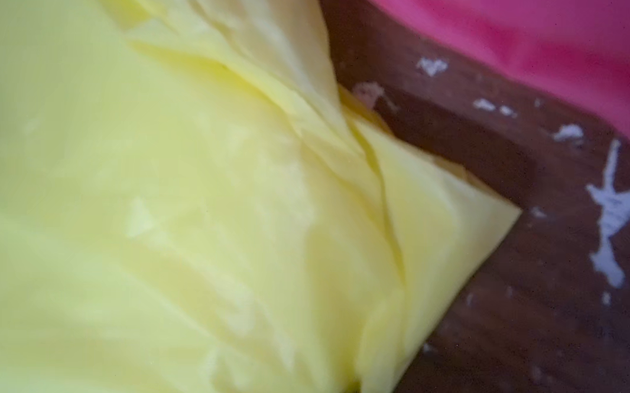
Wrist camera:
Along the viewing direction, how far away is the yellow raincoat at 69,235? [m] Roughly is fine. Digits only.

0.10

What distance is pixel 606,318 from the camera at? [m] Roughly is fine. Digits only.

0.08

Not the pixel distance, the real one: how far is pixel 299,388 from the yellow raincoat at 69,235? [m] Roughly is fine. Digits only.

0.06

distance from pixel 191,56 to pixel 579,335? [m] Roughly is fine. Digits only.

0.10

